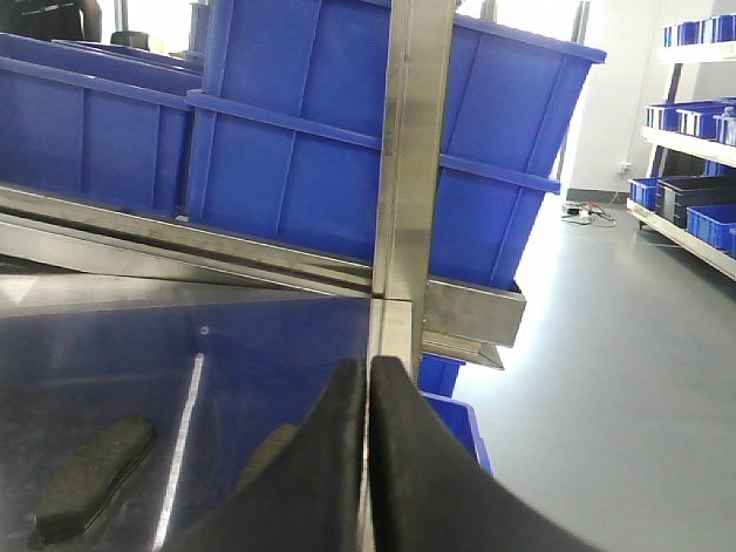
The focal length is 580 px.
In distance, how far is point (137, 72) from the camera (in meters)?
0.91

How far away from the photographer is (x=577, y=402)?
2051 mm

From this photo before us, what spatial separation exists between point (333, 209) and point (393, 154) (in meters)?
0.14

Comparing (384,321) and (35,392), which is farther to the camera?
(384,321)

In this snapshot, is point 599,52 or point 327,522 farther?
point 599,52

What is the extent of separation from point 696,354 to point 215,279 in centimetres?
236.3

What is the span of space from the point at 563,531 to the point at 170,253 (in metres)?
0.69

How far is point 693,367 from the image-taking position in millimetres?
2340

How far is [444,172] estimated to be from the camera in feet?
2.36

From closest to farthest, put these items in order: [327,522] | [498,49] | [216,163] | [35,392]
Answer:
1. [327,522]
2. [35,392]
3. [498,49]
4. [216,163]

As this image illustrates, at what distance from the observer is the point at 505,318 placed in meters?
0.74

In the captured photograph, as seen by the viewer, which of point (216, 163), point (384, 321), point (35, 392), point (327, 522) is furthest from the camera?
point (216, 163)

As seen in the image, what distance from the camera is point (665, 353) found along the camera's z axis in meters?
2.45

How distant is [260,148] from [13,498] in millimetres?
486

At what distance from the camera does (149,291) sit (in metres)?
0.66

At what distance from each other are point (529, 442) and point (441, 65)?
1478 mm

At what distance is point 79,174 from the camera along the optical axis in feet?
2.62

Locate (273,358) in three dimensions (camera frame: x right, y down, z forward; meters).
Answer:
(-0.085, 0.075, 0.532)

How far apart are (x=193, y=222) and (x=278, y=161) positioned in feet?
0.47

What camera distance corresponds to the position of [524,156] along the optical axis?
716 mm

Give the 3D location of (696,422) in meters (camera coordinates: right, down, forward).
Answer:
(1.081, 0.482, 1.957)

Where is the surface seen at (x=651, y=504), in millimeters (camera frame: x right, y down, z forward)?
(744, 601, 1572)

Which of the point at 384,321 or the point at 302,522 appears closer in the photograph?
the point at 302,522
